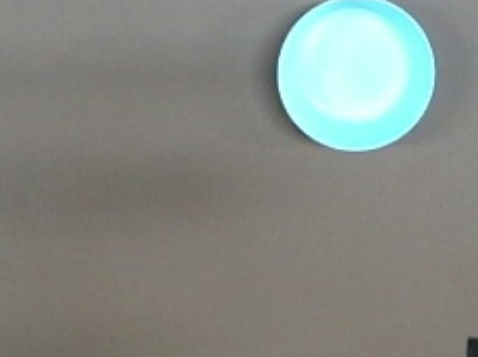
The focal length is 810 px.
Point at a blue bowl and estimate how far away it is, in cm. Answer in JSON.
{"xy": [356, 73], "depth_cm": 63.6}
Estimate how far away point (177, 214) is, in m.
0.667
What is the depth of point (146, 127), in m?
0.657
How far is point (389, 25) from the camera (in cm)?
62.0
